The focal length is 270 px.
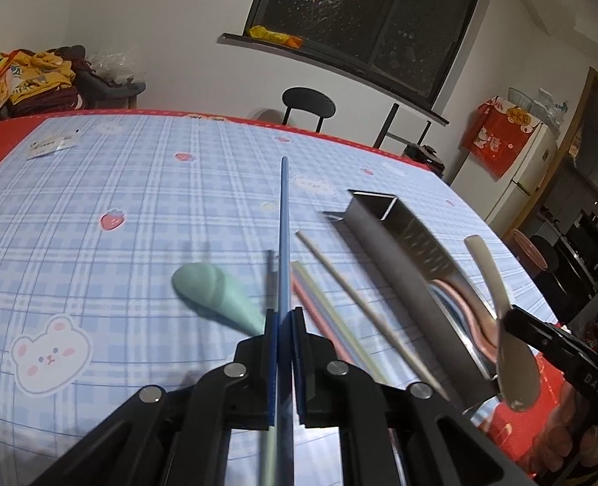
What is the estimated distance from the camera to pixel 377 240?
286mm

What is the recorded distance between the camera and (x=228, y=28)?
2.848 feet

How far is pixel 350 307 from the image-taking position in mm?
234

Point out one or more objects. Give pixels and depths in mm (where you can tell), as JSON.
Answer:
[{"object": "blue chopstick", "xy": [282, 215]}, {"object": "bench", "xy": [106, 277], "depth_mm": 166}]

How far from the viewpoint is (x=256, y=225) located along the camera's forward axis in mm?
276

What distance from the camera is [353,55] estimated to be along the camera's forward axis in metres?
1.24

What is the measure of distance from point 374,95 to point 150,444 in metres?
1.64

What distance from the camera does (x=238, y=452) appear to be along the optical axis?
0.12m

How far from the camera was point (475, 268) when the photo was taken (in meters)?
0.40

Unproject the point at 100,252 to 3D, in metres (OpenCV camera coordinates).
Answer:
(-0.163, 0.007, 0.179)

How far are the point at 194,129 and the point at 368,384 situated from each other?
47.0 centimetres

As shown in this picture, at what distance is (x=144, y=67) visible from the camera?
2.746ft

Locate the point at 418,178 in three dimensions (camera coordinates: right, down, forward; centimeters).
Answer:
(32.0, -17.3, 65.5)

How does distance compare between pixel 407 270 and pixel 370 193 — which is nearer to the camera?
pixel 407 270

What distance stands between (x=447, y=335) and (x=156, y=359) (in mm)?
236

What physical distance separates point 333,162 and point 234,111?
90.3 centimetres

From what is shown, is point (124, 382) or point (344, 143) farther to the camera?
point (344, 143)
